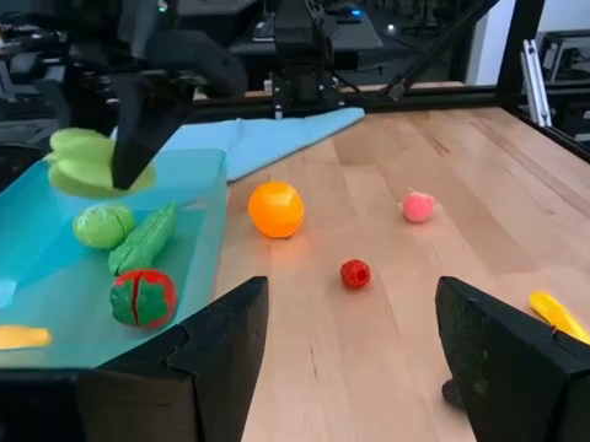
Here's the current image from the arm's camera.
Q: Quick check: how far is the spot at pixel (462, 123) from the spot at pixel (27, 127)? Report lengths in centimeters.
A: The distance of the spot at pixel (462, 123) from the spot at pixel (27, 127) is about 337.4 centimeters.
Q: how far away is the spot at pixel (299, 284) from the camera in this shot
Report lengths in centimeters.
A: By my estimate, the spot at pixel (299, 284) is 34.1 centimeters from the camera.
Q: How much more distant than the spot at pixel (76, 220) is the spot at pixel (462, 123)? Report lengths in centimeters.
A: Depth-wise, the spot at pixel (462, 123) exceeds the spot at pixel (76, 220) by 27.8 centimeters.
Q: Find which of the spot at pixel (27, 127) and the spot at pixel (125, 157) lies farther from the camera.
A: Between the spot at pixel (27, 127) and the spot at pixel (125, 157), the greater distance from the camera belongs to the spot at pixel (27, 127).
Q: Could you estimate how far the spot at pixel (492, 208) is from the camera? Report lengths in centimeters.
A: From the viewpoint of this photo, the spot at pixel (492, 208) is 42.8 centimeters away.
